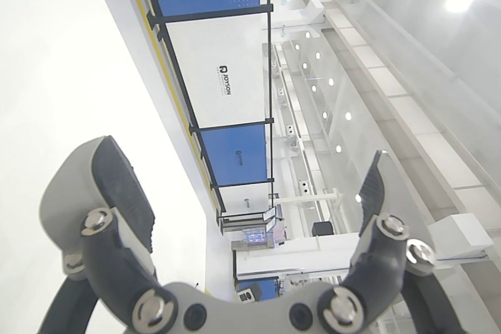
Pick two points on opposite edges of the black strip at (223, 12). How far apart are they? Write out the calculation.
Physical span ≈ 104.9 cm
Endpoints: (154, 21), (273, 7)
Span in pixels = √((273 - 154)² + (21 - 7)²) = 120 px
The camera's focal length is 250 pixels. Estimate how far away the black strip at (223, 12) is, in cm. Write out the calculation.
Depth = focal length × physical span / span in pixels = 250 × 104.9 / 120 = 218.5 cm
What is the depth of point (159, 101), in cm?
223.8
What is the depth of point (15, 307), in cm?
20.8
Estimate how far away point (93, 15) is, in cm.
36.8
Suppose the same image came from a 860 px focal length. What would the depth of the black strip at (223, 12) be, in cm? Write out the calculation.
Depth = focal length × physical span / span in pixels = 860 × 104.9 / 120 = 751.8 cm
